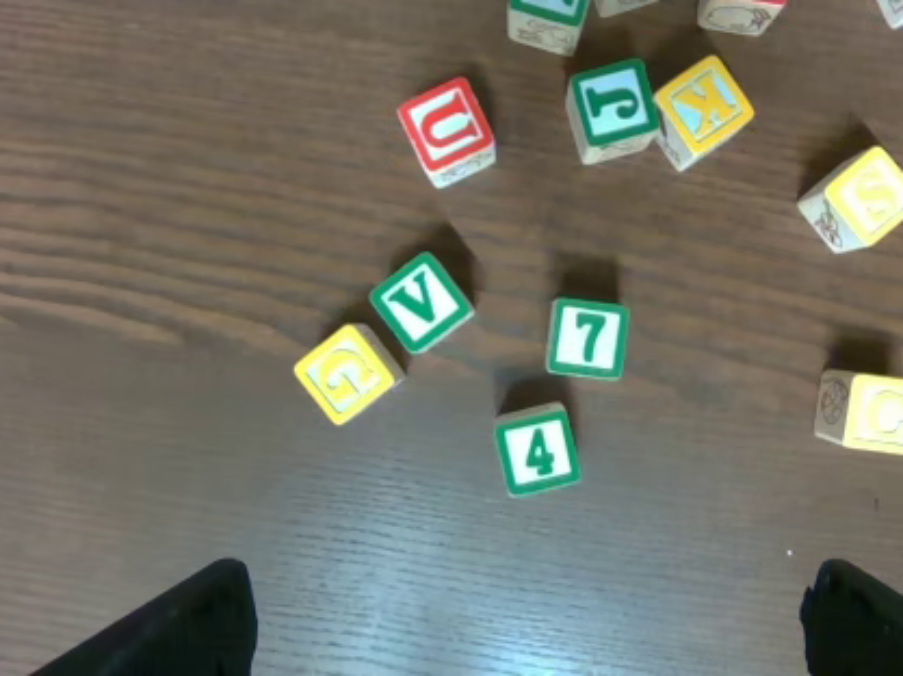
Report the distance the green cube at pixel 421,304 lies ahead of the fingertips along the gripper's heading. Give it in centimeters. About 18.8cm, forward only.
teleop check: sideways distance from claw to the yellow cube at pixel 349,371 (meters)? Looks like 0.069m left.
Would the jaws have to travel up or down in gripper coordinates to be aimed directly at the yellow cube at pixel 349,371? Move down.
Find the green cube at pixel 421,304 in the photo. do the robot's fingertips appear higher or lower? In the photo, the robot's fingertips appear lower than the green cube at pixel 421,304.
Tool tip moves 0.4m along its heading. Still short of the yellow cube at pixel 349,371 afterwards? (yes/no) no
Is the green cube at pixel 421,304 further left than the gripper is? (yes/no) yes
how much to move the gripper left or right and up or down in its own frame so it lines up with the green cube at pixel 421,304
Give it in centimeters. Move 4.1cm left and 3.4cm down.
